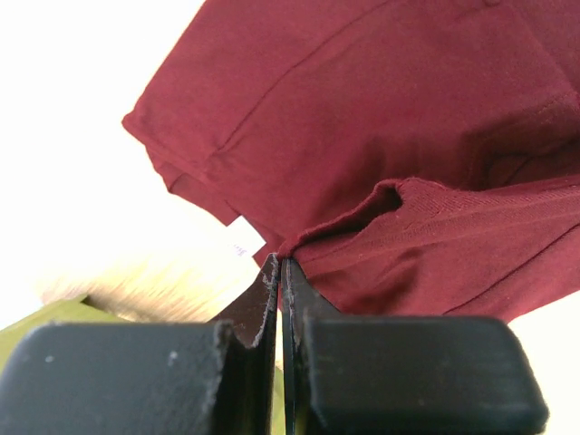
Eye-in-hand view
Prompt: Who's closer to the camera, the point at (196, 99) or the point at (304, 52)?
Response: Closer: the point at (304, 52)

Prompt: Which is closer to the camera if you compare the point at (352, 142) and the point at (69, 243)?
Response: The point at (352, 142) sits closer.

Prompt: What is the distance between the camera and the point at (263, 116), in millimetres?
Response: I'd say 247 mm.

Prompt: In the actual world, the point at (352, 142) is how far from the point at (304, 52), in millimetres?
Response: Just about 64 mm.

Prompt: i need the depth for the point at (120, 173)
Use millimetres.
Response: Around 340 mm.

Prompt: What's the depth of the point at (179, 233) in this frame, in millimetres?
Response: Close to 337 mm.

